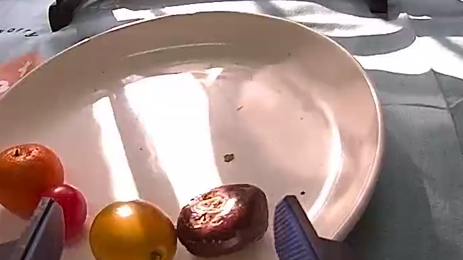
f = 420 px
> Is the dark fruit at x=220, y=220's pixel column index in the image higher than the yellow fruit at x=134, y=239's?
yes
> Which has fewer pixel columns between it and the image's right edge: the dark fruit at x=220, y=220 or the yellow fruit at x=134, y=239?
the dark fruit
